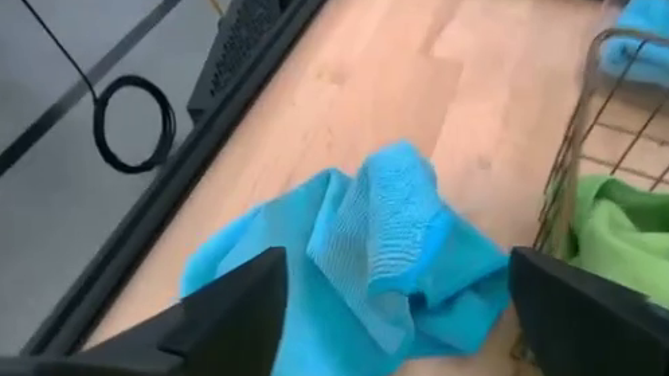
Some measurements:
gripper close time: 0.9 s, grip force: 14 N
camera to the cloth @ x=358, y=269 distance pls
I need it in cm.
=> 24.1 cm
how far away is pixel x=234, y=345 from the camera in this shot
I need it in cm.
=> 7.2 cm
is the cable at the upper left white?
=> No, it's black.
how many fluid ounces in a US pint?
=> 16 fluid ounces
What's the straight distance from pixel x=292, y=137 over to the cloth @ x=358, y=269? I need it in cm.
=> 15.7 cm
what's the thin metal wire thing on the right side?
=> It's a wire basket.
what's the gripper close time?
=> 0.9 s
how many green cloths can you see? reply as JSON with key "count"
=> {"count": 1}
